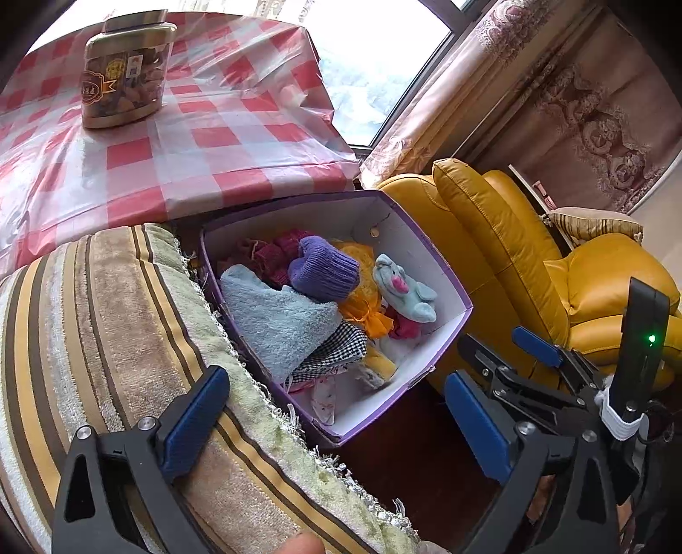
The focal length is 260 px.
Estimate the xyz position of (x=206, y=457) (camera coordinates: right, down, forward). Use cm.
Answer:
(-4.9, 6.2, 7.7)

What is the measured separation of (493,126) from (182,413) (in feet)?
6.05

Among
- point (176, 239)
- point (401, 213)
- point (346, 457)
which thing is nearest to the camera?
point (176, 239)

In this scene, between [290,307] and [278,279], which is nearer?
[290,307]

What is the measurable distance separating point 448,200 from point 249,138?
46.5 centimetres

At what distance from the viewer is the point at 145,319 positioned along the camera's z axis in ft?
0.33

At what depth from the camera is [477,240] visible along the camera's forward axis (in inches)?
21.11

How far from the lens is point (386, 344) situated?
0.39 m

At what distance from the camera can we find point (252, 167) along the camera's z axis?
0.26 meters

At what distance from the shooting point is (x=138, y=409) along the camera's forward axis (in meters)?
0.08

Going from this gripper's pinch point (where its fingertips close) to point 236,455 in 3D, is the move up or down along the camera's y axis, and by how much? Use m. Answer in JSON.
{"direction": "down", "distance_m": 0.031}

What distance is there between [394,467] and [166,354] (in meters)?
0.90

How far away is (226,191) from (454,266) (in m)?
0.56

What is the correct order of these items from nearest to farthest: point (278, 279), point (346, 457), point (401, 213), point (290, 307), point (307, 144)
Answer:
point (290, 307) < point (278, 279) < point (307, 144) < point (401, 213) < point (346, 457)

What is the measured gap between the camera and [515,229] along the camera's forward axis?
1.626ft

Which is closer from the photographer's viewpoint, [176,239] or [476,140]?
[176,239]

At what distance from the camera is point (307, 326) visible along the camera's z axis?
0.788 ft

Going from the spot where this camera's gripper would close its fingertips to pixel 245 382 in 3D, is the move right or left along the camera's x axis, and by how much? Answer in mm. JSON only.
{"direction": "left", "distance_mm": 47}

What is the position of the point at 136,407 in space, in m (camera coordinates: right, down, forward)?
(-0.080, 0.045, 0.075)

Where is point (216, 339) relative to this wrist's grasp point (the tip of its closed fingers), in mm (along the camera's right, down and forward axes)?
(-66, -10, 2)

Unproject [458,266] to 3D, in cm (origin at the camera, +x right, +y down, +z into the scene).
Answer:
(30.5, -6.9, 60.7)

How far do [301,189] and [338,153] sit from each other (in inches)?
4.89

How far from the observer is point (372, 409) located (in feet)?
0.77

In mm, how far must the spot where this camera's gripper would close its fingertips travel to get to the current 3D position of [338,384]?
215

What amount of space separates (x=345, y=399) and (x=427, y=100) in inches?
46.43

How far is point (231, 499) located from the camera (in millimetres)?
70

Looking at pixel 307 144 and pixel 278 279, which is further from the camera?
pixel 307 144
